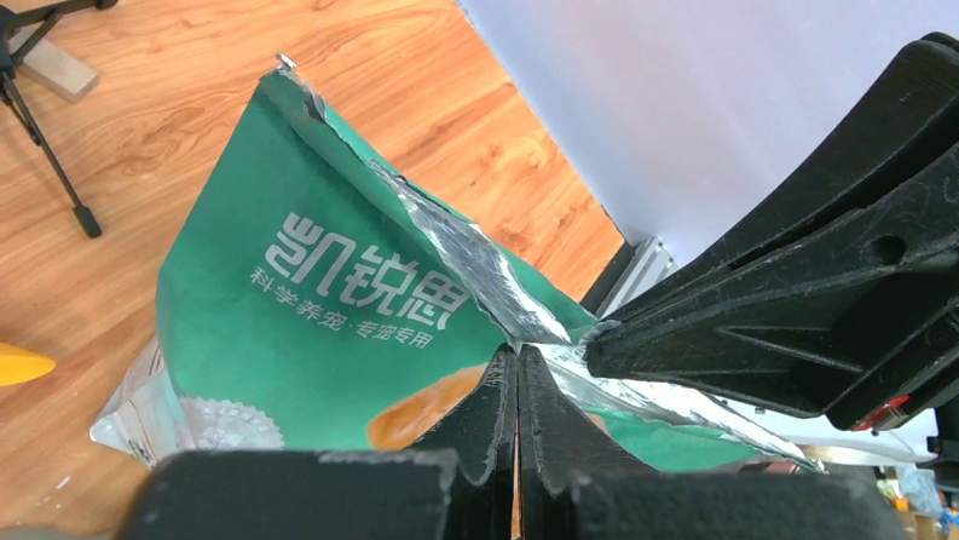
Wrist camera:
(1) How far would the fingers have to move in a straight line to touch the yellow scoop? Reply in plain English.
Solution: It measures 31.8 cm.
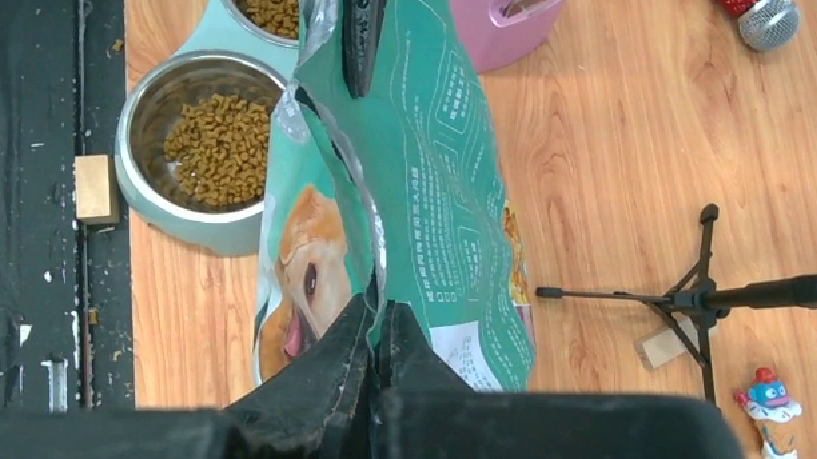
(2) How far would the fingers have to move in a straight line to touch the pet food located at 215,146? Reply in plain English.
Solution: It measures 34.2 cm.
